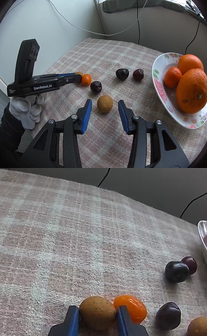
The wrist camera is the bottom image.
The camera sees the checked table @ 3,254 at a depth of 130 millimetres.
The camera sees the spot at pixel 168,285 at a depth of 179 millimetres.
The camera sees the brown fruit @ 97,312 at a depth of 112 millimetres.
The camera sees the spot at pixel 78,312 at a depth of 111 millimetres.
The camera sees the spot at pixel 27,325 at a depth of 101 millimetres.
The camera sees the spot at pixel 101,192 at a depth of 258 millimetres.
